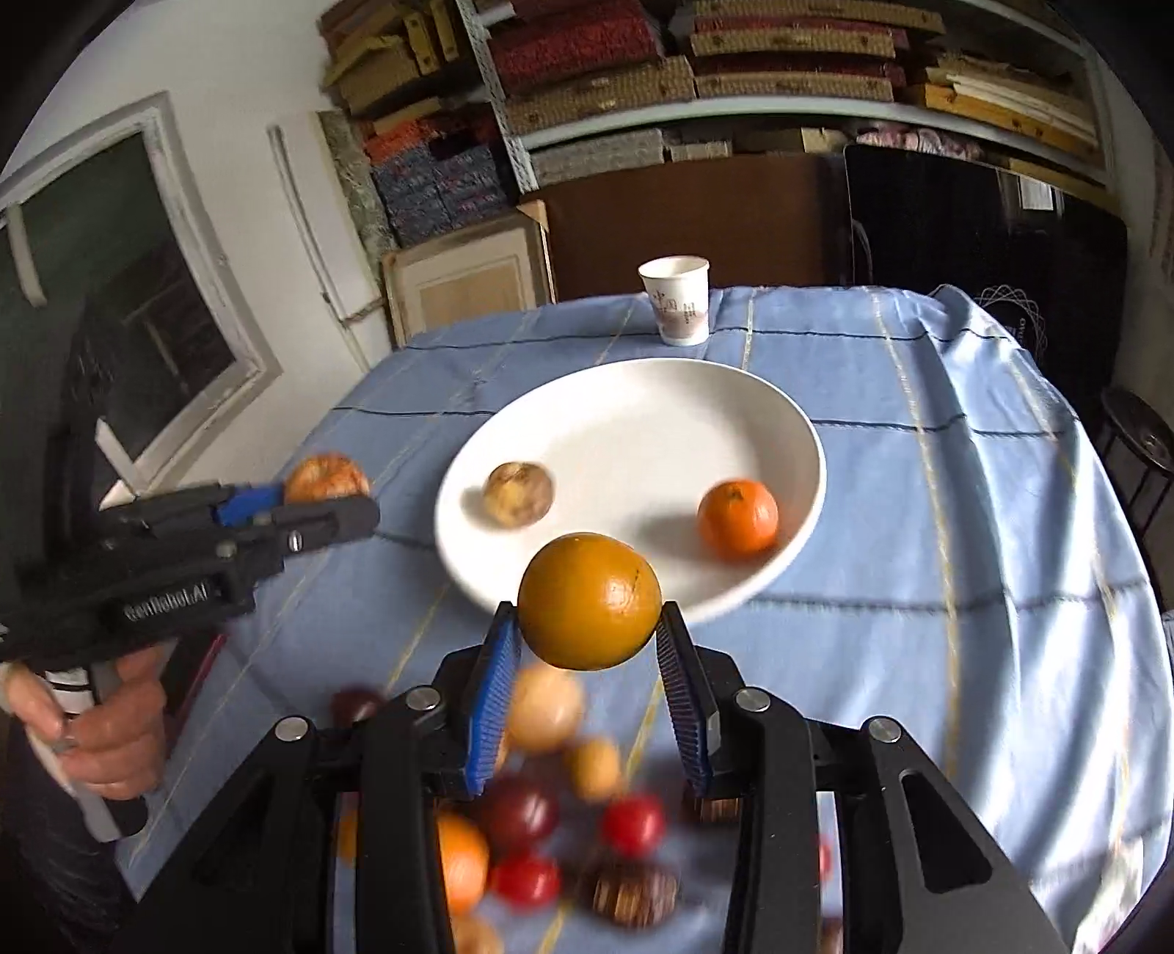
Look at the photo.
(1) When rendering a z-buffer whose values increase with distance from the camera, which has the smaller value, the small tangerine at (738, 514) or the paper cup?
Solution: The small tangerine
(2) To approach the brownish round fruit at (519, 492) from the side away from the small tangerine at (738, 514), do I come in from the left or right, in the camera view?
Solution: Left
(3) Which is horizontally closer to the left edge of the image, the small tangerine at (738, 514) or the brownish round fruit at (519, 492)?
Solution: The brownish round fruit
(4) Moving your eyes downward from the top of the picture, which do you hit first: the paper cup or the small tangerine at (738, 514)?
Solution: The paper cup
